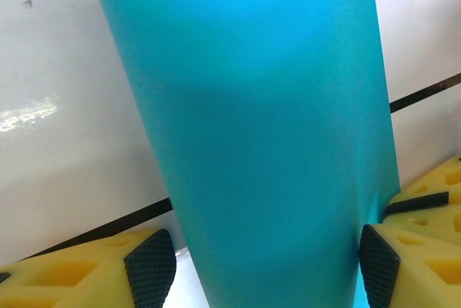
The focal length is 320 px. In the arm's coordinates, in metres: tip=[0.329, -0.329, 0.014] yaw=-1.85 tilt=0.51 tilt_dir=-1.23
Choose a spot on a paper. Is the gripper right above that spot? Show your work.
Paper: at (251, 103)
Going straight down, the gripper lands at: (263, 238)
Error right in the picture ≈ -0.006 m
Error up in the picture ≈ 0.040 m
Picture right, in the arm's axes = (cos(yaw), sin(yaw)) = (cos(-1.85), sin(-1.85)) = (-0.276, -0.961)
Picture up, in the arm's axes = (-sin(yaw), cos(yaw)) = (0.961, -0.276)
Move = error right × picture right + error up × picture up = -0.006 × (-0.276, -0.961) + 0.040 × (0.961, -0.276) = (0.040, -0.005) m
Goal = tip + move = (0.329, -0.329) + (0.040, -0.005) = (0.369, -0.334) m
Distance to move = √(0.040² + (-0.005)²) = 0.040 m
Lined up (within 0.02 m)? 0.040 ≥ 0.02, so no
